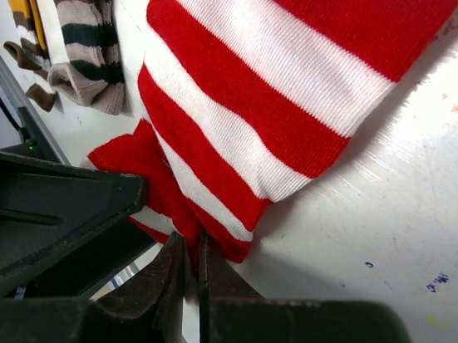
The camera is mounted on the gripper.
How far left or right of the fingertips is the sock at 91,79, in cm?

My estimate is 5.7 cm to the left.

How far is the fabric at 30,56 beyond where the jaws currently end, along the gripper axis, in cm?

Close to 20.2 cm.

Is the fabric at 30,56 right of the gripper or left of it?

That's left.

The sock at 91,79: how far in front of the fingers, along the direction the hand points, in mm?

Roughly 80 mm.

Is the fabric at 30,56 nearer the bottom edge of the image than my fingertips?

No.

